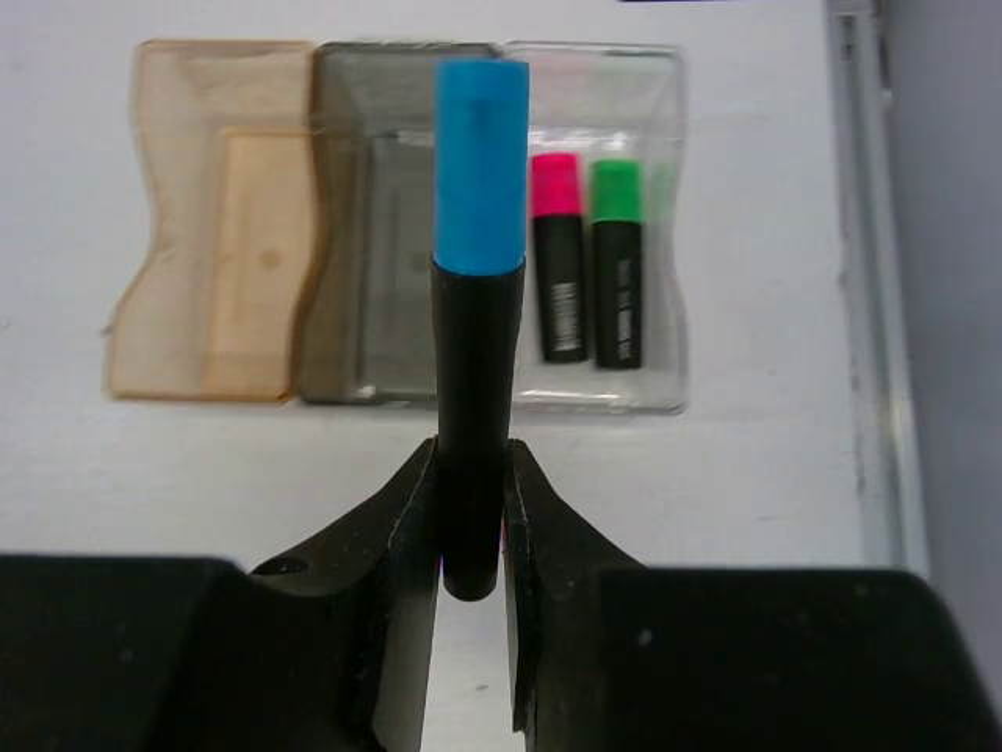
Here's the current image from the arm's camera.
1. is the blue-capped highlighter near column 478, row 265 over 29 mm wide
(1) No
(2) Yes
(1) No
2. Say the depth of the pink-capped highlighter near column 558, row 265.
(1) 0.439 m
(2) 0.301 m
(2) 0.301 m
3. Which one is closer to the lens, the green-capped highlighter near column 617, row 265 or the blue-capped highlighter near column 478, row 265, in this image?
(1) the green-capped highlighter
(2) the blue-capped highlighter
(2) the blue-capped highlighter
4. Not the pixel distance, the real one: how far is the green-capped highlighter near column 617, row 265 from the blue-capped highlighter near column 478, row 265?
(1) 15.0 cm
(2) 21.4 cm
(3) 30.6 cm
(2) 21.4 cm
